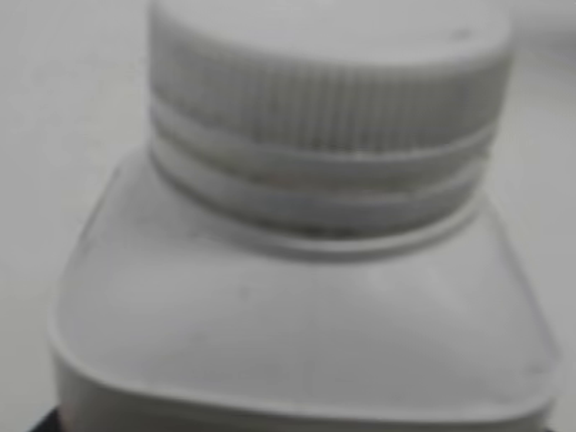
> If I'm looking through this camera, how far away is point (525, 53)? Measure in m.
0.364
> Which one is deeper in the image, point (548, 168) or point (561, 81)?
point (561, 81)
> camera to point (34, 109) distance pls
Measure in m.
0.277
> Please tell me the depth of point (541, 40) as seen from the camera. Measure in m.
0.379
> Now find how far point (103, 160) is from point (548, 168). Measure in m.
0.170
